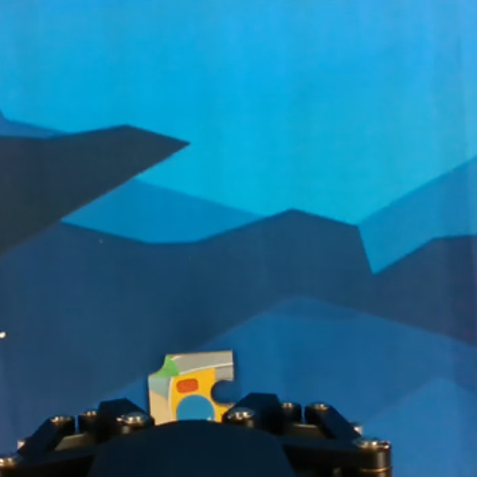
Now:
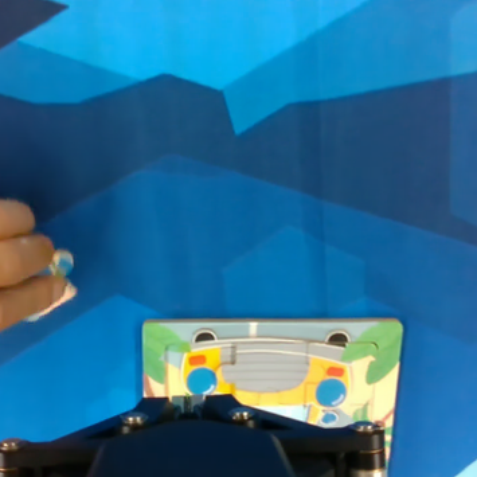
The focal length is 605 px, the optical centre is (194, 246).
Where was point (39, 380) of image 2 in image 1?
out of view
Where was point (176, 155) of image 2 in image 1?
[304, 296]
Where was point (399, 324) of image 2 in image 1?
out of view
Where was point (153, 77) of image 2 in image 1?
[280, 212]
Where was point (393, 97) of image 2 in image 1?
out of view
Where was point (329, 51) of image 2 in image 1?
out of view
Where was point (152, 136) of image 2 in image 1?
[277, 276]
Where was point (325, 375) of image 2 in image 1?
out of view
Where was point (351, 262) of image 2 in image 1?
out of view
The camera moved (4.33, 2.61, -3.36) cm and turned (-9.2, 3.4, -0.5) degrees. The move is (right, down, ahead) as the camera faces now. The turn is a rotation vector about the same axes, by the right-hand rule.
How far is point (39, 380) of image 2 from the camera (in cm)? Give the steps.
Match in image 1: out of view, so can't triangulate
Depth ~ 35.4 cm
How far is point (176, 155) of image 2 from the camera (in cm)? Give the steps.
Match in image 1: (304, 296)
Lens distortion: small
Corrected for the turn = (304, 296) rotated by (9.2, -3.4, 0.5) degrees = (267, 199)
Disparity in x = 267 - 176 = 91 px
Pixels from centre = 267 - 194 = 73 px
Depth = (focal length * move right - pixels from centre * move ahead) / disparity = (605 * 4.33 - 73 * (-3.36)) / 91 = (2619.65 - (-245.28)) / 91 = 2864.93 / 91 = 31.5 cm
